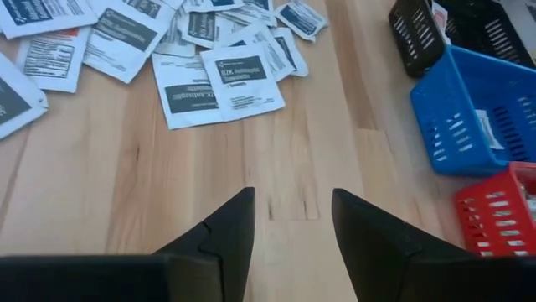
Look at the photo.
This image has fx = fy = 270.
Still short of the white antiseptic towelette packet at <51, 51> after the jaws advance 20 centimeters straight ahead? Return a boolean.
false
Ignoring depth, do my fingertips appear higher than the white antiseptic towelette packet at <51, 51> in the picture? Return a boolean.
False.
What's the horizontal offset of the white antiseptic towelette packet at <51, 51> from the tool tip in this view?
It's 14.3 centimeters left.
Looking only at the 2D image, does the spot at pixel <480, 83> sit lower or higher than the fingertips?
In the 2D image, the spot at pixel <480, 83> appears higher than the fingertips.
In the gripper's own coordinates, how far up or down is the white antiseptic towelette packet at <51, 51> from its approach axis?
Nudge it 5.5 centimeters up.
